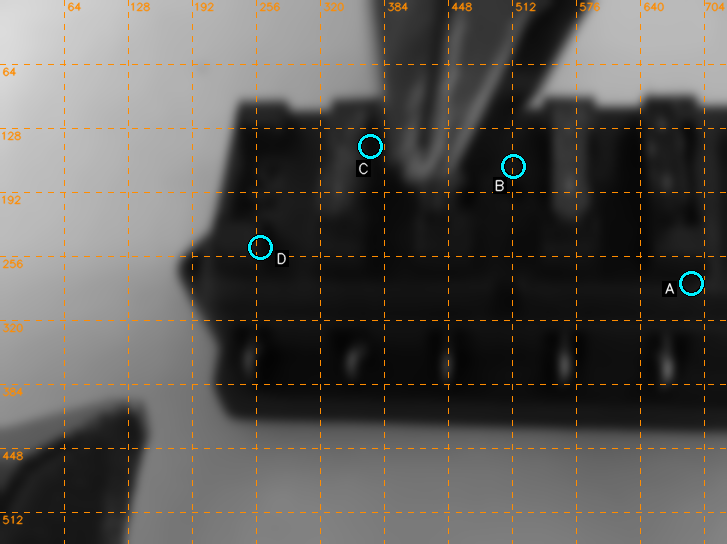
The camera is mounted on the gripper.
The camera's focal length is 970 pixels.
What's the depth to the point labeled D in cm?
The camera is 13.6 cm from the point labeled D.
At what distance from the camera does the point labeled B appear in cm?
Depth: 14.1 cm.
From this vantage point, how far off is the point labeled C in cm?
Looks like 14.2 cm.
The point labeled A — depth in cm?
About 13.0 cm from the camera.
